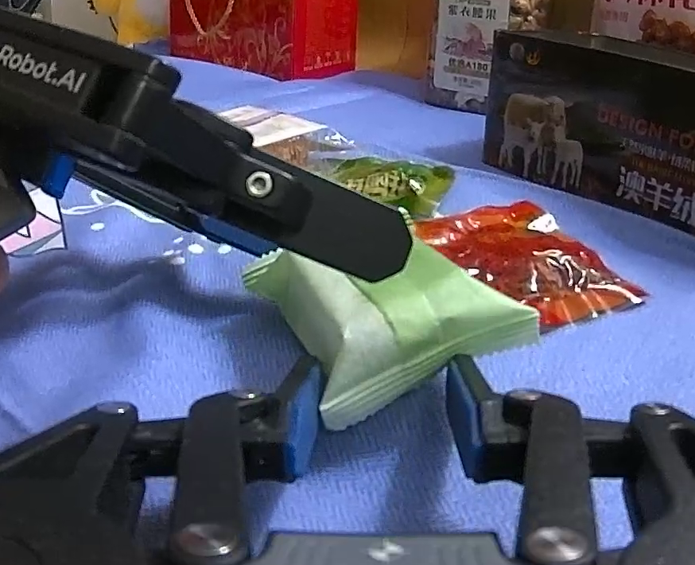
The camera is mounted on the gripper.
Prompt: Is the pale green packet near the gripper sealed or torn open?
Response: The pale green packet looks sealed.

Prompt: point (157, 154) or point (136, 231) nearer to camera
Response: point (157, 154)

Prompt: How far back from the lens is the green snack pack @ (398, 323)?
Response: 14.1 cm

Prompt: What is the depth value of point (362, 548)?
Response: 5.7 cm

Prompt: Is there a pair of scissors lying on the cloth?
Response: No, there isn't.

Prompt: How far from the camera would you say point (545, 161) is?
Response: 31.8 cm

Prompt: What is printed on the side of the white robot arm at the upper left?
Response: The arm is black; it reads "Robot.AI".

